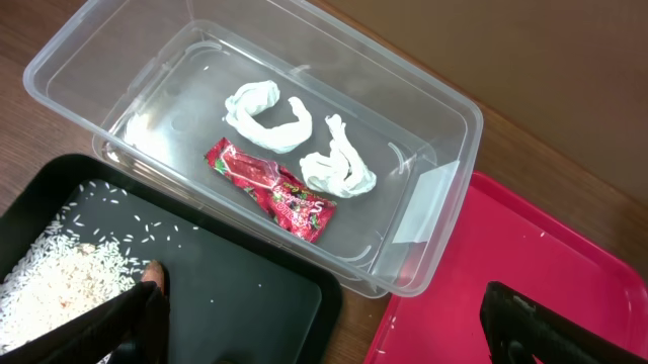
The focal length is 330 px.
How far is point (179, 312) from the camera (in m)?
0.288
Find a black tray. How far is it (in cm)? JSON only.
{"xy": [255, 298], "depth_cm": 30.6}
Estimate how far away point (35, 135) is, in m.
0.306
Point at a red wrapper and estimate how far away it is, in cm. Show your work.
Position in the image: (298, 208)
Edge pixels: (212, 147), (325, 226)
Size in pixels = sqrt((325 - 212)^2 + (226 - 147)^2) = 138 px
True size: about 13.5 cm
Depth = focal length * true size / size in pixels = 330 * 13.5 / 138 = 32.3 cm
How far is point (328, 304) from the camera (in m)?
0.309
